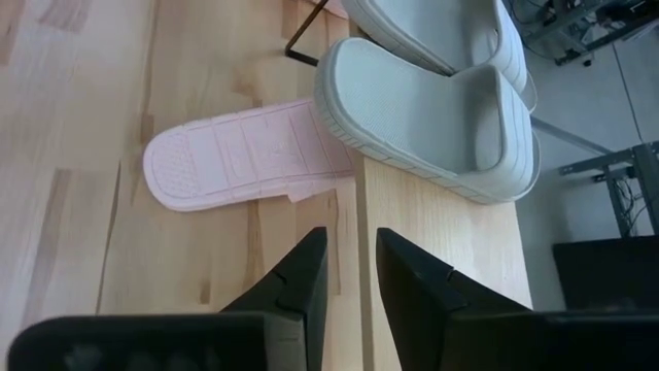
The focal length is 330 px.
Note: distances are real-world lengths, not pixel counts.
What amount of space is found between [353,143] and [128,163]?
210 mm

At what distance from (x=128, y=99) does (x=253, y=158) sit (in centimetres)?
13.3

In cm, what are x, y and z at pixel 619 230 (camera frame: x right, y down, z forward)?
(229.2, 37.3, 260.9)

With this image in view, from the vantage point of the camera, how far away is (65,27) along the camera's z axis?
30.1cm

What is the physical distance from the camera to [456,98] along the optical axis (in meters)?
0.290

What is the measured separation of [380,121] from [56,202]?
0.263 metres

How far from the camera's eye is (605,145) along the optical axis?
10.259 feet

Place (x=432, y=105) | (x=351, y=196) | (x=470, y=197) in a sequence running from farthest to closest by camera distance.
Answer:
1. (x=351, y=196)
2. (x=470, y=197)
3. (x=432, y=105)

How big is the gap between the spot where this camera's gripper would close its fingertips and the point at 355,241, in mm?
308

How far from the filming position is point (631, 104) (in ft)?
12.273

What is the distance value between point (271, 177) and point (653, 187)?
2.858 metres

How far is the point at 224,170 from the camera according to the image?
0.986ft

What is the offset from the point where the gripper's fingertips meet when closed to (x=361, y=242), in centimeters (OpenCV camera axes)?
(1.4, 2.4, 13.2)

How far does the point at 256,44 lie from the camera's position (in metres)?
0.408

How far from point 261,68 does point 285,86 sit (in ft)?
0.117

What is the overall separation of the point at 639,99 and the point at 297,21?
4.978m

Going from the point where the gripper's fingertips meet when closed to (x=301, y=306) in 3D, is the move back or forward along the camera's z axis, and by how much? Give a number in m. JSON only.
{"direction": "back", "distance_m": 0.050}

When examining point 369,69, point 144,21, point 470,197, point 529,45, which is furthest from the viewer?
point 529,45

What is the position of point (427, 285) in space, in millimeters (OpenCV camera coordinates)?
(21, 21, 70)

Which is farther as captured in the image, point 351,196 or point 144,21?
point 351,196

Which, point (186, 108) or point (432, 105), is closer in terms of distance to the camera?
point (432, 105)

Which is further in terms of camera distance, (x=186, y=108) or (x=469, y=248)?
(x=186, y=108)

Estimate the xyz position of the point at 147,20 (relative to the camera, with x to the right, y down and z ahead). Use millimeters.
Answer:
(-186, -168, 344)

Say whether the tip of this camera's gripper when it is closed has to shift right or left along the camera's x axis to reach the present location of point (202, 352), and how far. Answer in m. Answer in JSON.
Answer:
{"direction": "left", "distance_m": 0.024}

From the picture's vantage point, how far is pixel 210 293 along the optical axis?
310 mm

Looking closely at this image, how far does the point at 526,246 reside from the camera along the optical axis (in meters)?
2.112

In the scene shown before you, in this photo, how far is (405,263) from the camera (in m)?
0.081
